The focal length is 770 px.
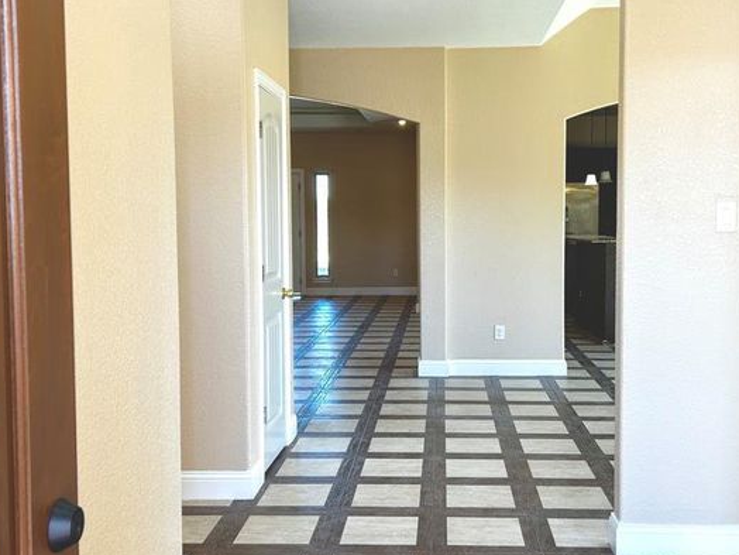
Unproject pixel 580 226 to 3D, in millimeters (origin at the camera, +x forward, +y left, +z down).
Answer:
(12084, -3379, -814)

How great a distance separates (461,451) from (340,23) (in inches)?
117

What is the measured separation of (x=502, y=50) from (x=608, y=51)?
2.86 ft

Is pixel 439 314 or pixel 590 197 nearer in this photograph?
pixel 439 314

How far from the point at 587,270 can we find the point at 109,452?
728 centimetres

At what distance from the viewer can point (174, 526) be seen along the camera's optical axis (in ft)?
8.76

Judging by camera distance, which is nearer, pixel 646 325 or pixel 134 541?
pixel 134 541

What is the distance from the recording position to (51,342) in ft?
2.76

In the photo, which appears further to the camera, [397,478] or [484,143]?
[484,143]

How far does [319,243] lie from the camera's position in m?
13.2

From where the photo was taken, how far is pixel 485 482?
3939mm

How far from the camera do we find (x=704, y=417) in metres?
2.93

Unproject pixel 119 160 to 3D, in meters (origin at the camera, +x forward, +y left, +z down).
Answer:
(2.17, 0.70, -0.33)

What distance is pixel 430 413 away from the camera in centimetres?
534

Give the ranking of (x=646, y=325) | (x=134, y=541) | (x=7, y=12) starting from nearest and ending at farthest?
1. (x=7, y=12)
2. (x=134, y=541)
3. (x=646, y=325)

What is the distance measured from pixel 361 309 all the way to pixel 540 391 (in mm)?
5686

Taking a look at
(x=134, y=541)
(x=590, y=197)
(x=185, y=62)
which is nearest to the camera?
(x=134, y=541)

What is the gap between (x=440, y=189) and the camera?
6.28m

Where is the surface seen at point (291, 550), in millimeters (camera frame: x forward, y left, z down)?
(3176, 316, 1112)

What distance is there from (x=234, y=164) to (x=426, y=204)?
9.34ft

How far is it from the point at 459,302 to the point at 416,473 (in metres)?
2.53

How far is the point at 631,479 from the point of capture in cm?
298

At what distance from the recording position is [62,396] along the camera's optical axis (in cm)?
88
